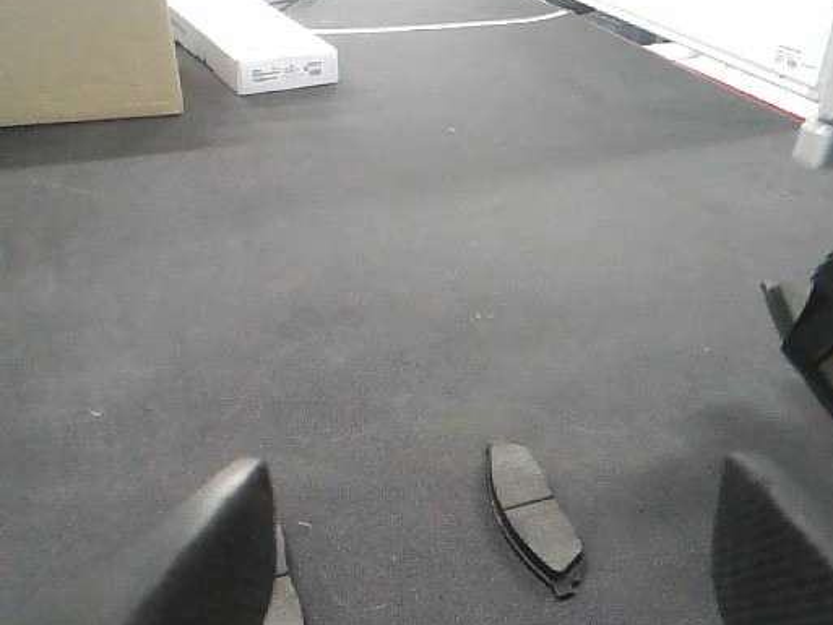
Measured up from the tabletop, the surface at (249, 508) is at 266 mm.
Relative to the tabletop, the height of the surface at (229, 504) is 270 mm.
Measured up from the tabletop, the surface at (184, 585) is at 273 mm.
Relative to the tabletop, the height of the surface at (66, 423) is 0 mm.
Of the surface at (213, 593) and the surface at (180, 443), the surface at (213, 593) is higher.
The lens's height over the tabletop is 352 mm.
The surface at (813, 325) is 92 mm above the tabletop.
